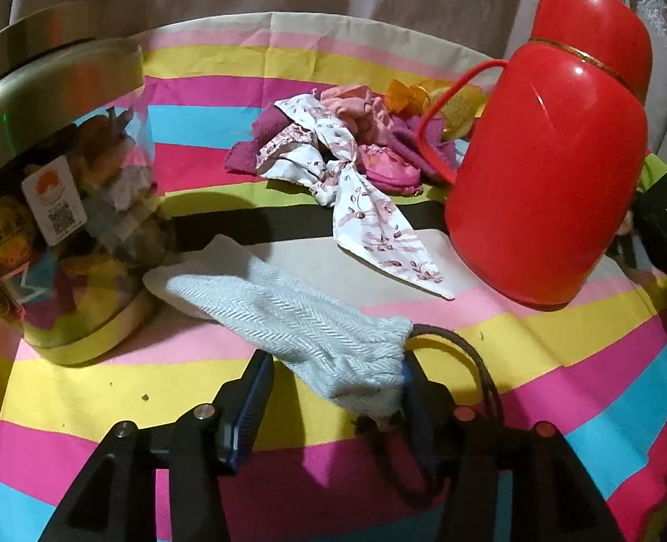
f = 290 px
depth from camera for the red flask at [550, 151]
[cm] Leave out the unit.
11.6
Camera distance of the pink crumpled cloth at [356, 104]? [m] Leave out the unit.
0.249
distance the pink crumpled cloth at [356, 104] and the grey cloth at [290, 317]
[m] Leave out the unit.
0.222
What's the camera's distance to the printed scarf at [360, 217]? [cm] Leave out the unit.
19.3
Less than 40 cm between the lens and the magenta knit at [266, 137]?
yes
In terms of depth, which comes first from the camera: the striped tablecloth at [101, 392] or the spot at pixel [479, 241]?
striped tablecloth at [101, 392]
